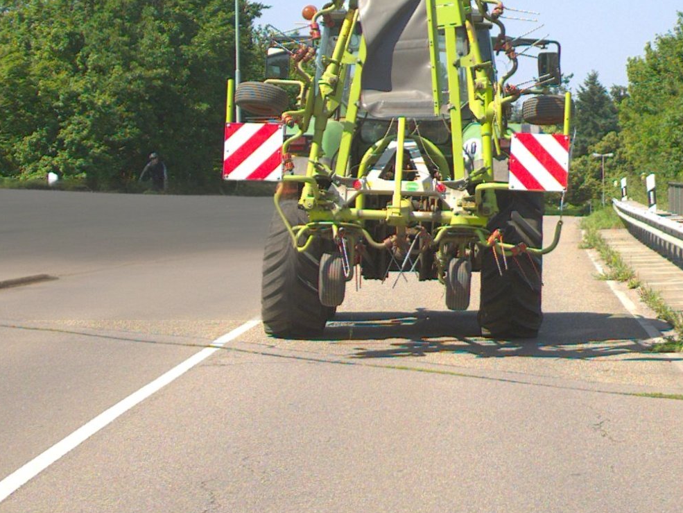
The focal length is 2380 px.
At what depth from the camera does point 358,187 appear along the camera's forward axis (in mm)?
17416

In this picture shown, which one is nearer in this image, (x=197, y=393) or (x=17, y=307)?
(x=197, y=393)

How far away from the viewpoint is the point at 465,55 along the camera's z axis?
1739 centimetres

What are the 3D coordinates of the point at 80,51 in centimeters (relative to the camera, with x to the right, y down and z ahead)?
(-772, -604, 7077)

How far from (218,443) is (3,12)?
2357 inches

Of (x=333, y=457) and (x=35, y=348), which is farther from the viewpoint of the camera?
(x=35, y=348)

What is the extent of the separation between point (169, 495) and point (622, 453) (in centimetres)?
266

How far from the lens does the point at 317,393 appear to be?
15.3m

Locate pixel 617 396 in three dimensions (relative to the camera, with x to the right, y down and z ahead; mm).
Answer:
(1748, 884, 15029)

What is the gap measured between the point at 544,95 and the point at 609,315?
5220 millimetres

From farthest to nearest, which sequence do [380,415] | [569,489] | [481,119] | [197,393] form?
[481,119], [197,393], [380,415], [569,489]

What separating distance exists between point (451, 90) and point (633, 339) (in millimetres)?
3928

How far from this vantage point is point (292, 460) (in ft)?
39.2

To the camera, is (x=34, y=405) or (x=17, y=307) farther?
(x=17, y=307)

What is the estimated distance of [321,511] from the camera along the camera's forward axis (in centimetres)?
1034

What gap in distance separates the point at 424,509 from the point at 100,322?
11.4 m

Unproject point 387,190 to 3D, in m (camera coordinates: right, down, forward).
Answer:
(0.34, -0.48, 17.42)

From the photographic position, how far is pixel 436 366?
17.2m

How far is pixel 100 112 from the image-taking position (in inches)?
2594

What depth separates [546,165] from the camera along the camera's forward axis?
16.7 meters

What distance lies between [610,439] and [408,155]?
18.4 feet

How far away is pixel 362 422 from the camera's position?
13.6 m

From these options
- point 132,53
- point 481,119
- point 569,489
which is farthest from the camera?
point 132,53
